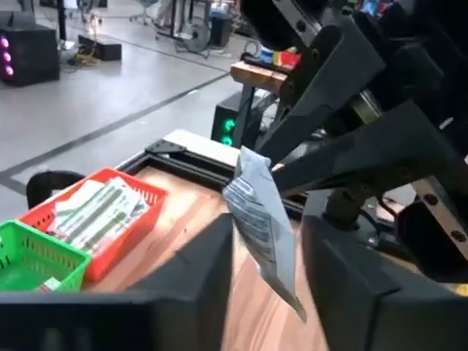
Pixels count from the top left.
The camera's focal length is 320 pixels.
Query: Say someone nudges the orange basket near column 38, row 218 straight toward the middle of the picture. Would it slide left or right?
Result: Right.
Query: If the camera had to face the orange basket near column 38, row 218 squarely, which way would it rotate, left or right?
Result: Left.
